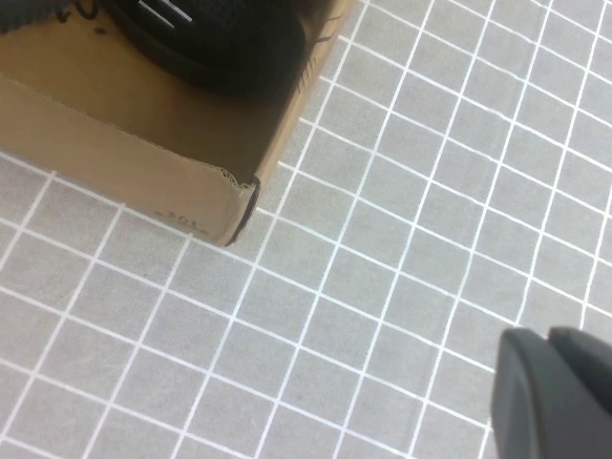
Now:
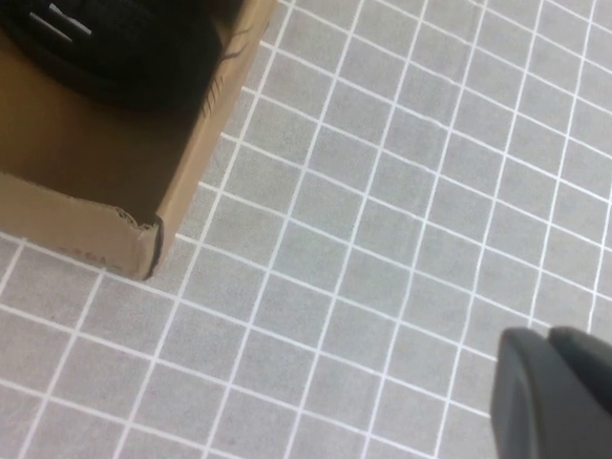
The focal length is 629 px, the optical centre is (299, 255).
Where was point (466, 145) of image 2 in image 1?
[528, 137]
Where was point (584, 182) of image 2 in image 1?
out of view
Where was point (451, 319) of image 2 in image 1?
[508, 299]
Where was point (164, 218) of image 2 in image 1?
[261, 179]
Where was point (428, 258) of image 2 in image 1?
[488, 241]
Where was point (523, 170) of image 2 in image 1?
[582, 163]
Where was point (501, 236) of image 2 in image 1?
[559, 224]
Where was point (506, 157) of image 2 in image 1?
[566, 150]
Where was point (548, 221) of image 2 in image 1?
[605, 212]
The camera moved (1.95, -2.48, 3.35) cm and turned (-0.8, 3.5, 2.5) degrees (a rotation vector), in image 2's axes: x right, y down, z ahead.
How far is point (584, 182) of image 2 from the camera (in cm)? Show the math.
Match in image 1: out of view, so can't triangulate
Depth by eye: about 50.3 cm
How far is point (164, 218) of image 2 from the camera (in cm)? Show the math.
Match in image 1: (261, 179)
Lens distortion: small
Corrected for the turn = (261, 179) rotated by (0.8, -3.5, -2.5) degrees = (219, 172)
Shift in x = 219 - 164 = 55 px
Pixels from centre = 219 - 299 = -80 px
Depth = (focal length * move right - pixels from centre * move ahead) / shift = (629 * 1.95 - (-80) * 3.35) / 55 = (1226.55 - (-268)) / 55 = 1494.55 / 55 = 27.2 cm
